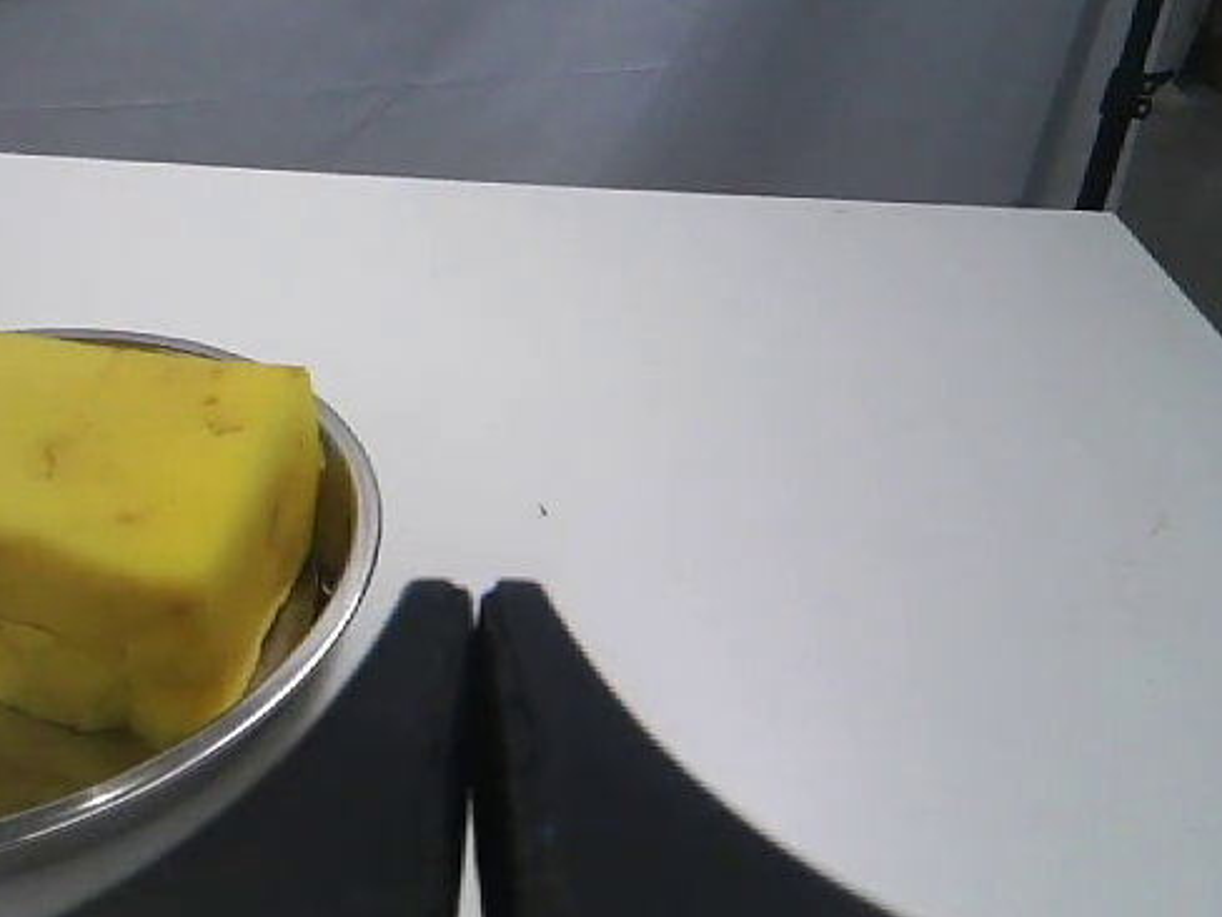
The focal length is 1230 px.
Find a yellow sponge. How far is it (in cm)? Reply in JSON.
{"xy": [63, 532], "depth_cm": 32.5}
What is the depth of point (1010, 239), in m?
0.637
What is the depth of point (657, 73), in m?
1.172
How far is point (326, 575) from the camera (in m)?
0.387
